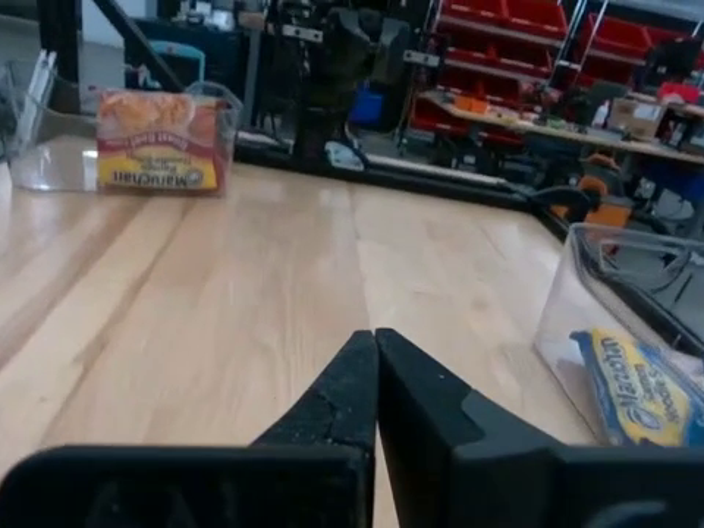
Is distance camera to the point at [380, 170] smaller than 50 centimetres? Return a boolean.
false
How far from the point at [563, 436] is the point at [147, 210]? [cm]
approximately 43.0 centimetres
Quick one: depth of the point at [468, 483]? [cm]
approximately 5.3 centimetres
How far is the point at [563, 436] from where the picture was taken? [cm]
approximately 32.3 centimetres
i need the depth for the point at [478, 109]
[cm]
approximately 299.0 centimetres
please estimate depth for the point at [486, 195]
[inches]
approximately 29.2 inches
